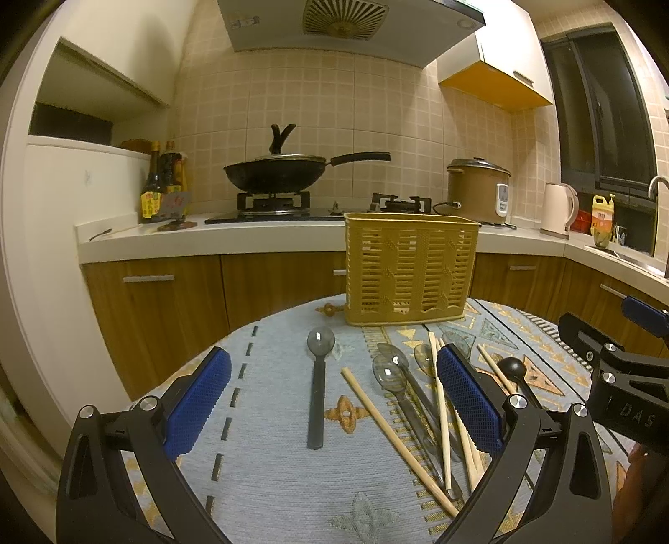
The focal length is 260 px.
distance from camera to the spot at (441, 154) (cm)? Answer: 105.4 centimeters
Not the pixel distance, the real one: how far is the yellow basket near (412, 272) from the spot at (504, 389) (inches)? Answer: 7.2 inches
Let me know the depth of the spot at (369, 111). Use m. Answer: 0.943 meters
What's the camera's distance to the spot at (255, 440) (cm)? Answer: 16.9 centimeters
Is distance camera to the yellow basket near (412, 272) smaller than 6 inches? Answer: no
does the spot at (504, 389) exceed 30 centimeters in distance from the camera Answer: no
